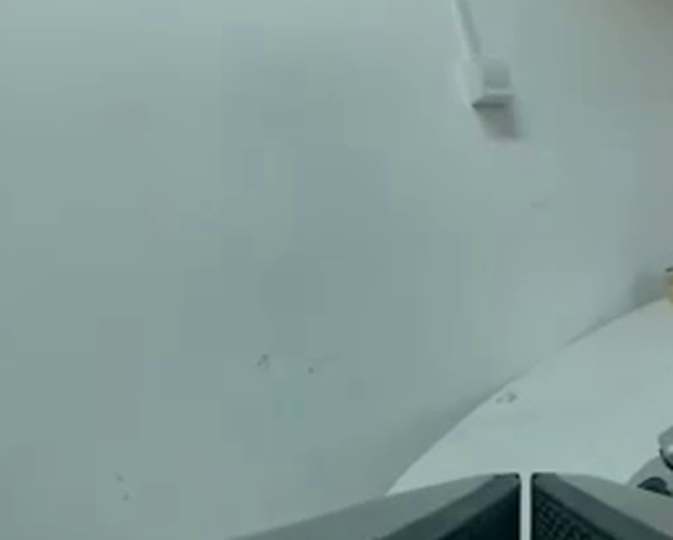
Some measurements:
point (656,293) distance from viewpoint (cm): 83.2
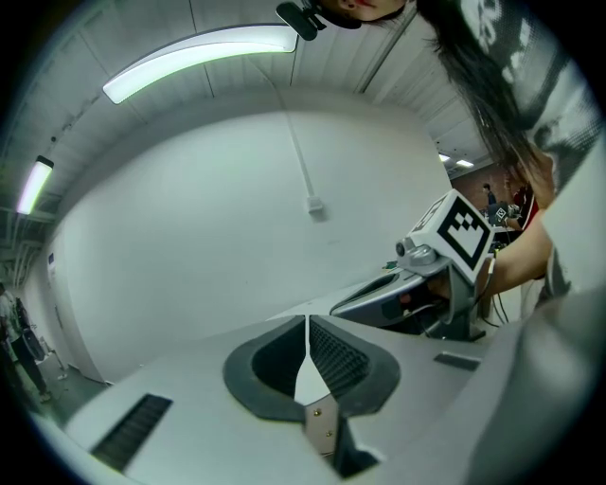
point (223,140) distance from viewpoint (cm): 83.4
